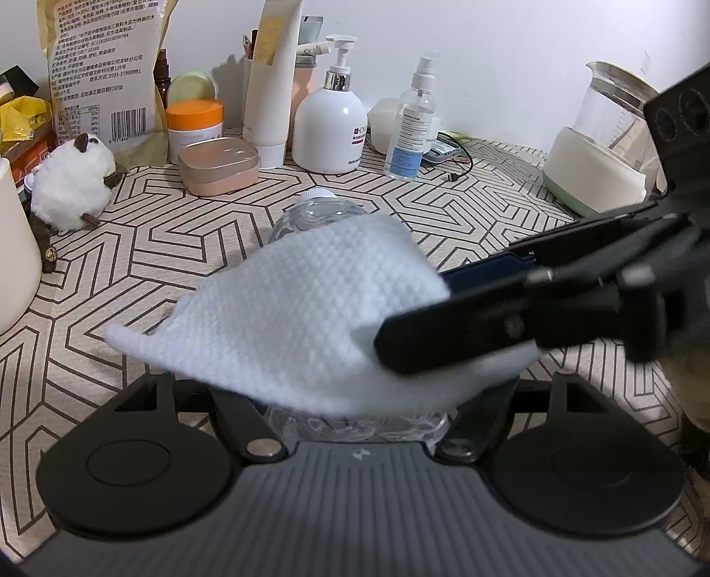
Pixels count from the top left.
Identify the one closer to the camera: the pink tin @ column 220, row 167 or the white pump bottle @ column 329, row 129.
pink tin
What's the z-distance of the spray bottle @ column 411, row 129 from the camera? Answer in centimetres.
31
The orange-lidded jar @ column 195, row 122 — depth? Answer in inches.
11
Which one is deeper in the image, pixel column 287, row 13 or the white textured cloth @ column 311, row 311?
pixel column 287, row 13
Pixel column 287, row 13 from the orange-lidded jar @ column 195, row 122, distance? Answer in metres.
0.14
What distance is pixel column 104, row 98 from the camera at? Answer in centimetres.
21
